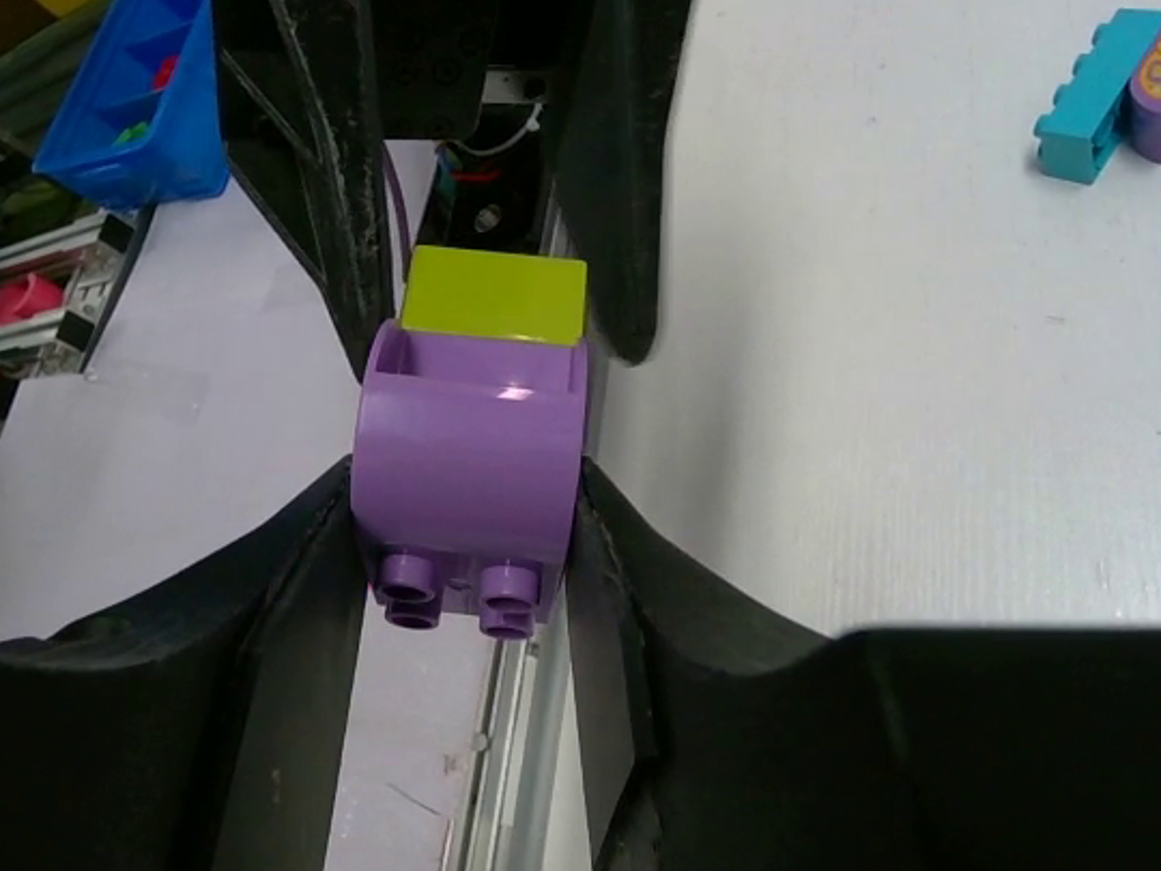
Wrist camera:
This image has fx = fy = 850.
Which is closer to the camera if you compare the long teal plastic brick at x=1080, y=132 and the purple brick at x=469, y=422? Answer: purple brick
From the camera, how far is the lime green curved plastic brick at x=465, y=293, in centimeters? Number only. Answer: 14.7
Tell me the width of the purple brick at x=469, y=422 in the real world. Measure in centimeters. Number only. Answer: 3.2
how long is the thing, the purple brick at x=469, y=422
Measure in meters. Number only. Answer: 0.045
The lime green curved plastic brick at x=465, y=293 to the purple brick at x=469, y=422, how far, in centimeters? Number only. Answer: 3.4
